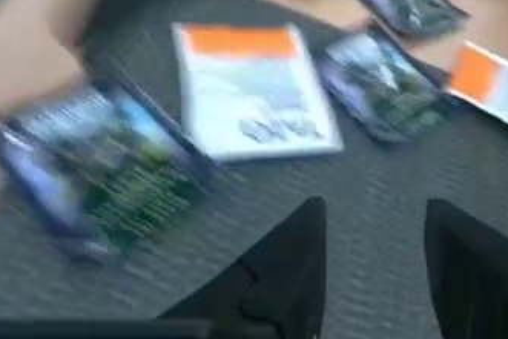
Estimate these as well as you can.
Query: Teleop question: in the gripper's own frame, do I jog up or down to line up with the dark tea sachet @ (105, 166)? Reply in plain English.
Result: The gripper should go down.
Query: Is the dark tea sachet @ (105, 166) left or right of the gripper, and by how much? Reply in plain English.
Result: Something like 100 mm left.
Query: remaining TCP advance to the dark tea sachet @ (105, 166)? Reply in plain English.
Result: 89 mm ahead.
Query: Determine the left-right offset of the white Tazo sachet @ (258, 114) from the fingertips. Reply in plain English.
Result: Should be 44 mm left.
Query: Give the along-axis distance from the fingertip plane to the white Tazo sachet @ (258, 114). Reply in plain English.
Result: It's 138 mm.
